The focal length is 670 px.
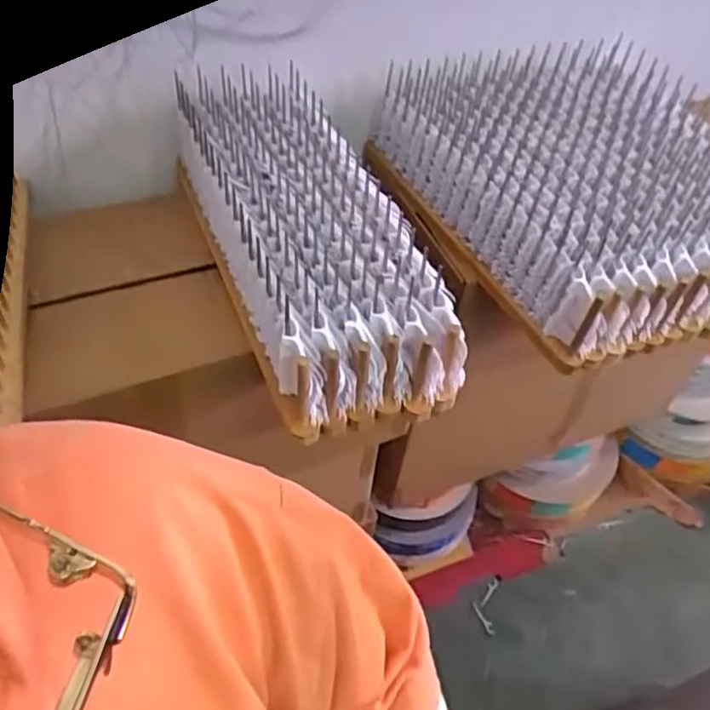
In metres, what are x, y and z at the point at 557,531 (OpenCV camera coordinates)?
(0.453, 0.396, 1.500)

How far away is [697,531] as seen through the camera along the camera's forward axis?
5.256 feet

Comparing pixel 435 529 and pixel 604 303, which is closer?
pixel 604 303

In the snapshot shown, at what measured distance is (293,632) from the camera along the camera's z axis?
0.911 ft

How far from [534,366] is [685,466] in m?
0.754

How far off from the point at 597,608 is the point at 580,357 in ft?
2.804

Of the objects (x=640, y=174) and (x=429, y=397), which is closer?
(x=429, y=397)

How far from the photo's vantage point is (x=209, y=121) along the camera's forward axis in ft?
2.709

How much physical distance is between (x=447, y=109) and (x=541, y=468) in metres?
0.833

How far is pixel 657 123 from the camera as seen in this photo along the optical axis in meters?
0.924

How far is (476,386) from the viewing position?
3.499ft

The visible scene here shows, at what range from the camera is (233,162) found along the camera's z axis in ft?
2.577

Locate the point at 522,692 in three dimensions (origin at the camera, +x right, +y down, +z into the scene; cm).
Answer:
(33.3, 67.1, 133.1)

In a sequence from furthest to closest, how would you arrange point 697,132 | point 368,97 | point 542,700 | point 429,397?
point 542,700 → point 368,97 → point 697,132 → point 429,397

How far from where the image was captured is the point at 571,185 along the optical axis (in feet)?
2.705

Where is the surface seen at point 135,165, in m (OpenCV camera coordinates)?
(-0.281, -0.243, 0.858)

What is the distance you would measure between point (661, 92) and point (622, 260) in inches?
14.49

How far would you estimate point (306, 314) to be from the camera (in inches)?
25.13

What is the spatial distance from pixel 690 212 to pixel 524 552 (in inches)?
37.53

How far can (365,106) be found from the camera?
1016 millimetres

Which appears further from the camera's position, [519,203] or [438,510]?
[438,510]

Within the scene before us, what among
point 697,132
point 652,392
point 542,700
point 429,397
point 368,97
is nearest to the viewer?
point 429,397

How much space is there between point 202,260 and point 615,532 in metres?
1.232
